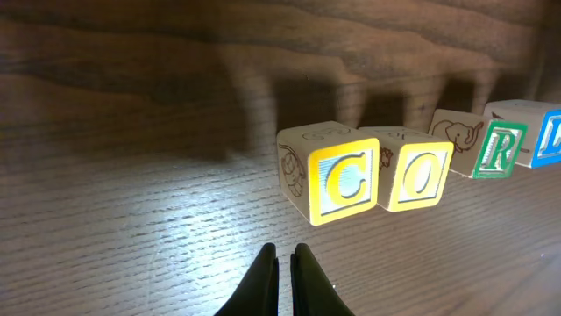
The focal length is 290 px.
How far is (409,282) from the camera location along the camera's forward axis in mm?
193

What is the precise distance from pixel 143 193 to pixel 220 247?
42 mm

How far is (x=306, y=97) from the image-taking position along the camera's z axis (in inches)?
4.78

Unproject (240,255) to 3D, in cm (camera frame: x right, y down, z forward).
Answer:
(-2.0, 4.6, 13.4)

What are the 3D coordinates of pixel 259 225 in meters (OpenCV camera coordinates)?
(-0.011, 0.031, 0.133)

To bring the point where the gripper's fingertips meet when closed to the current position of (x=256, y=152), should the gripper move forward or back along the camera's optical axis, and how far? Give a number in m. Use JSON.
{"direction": "forward", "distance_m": 0.026}

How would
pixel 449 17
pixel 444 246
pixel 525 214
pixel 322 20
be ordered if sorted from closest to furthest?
1. pixel 322 20
2. pixel 449 17
3. pixel 444 246
4. pixel 525 214

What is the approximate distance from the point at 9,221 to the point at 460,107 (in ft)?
0.68

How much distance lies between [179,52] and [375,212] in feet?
0.41

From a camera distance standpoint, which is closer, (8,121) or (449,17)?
(8,121)

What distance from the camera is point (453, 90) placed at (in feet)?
0.50

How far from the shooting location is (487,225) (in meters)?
0.21

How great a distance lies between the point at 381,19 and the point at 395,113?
0.146 ft

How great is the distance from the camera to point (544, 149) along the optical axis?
145 millimetres

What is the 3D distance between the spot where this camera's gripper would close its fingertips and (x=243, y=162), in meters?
0.04

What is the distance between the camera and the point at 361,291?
0.579 ft

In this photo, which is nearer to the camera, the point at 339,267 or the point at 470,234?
the point at 339,267

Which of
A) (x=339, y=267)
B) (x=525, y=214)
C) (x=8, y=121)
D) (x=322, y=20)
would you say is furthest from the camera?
(x=525, y=214)

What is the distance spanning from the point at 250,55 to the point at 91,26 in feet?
0.17

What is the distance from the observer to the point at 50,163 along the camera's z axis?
9.4cm

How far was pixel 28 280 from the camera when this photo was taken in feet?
0.34

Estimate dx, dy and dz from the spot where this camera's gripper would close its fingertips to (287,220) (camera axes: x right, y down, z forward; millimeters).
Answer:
(3, -4, 43)

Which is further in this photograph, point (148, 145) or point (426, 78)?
point (426, 78)

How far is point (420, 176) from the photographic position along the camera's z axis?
0.390ft

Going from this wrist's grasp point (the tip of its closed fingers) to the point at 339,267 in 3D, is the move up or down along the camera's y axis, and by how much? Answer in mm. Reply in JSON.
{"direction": "down", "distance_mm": 28}

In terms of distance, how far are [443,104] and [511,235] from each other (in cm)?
15.0

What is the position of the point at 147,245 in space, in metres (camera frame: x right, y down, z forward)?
(-0.055, 0.035, 0.116)
